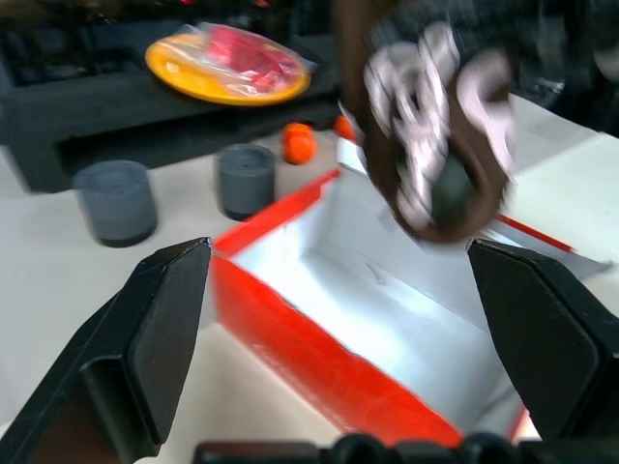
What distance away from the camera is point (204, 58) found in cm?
45.5

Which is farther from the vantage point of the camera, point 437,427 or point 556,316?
point 437,427

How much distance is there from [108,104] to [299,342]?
34.9cm

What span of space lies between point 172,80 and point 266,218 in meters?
0.241

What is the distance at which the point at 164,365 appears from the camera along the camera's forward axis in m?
0.070

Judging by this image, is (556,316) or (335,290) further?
(335,290)

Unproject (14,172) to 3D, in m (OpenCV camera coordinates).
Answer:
(-0.341, -0.070, 0.436)

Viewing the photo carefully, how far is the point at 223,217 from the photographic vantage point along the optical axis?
0.413 metres

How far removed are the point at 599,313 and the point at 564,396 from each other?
16 millimetres

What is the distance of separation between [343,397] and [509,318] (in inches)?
6.89

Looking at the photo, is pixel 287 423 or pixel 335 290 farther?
pixel 335 290

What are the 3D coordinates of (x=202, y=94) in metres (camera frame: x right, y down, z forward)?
(-0.120, -0.157, 0.429)

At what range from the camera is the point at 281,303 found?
0.236 metres

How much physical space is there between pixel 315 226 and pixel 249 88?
20.7 centimetres

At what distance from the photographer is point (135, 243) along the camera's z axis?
370 millimetres

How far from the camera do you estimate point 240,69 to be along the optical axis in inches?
17.88

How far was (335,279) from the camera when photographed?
0.348m

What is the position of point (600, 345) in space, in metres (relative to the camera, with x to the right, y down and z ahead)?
(0.047, 0.018, 0.060)

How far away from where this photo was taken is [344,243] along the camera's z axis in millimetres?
370

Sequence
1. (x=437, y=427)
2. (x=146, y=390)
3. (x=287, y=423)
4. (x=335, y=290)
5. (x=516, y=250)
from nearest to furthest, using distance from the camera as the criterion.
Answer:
(x=146, y=390)
(x=516, y=250)
(x=437, y=427)
(x=287, y=423)
(x=335, y=290)

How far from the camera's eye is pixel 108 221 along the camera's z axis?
0.347 m

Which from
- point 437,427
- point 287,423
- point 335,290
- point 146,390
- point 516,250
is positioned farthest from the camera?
point 335,290

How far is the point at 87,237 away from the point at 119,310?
1.173ft
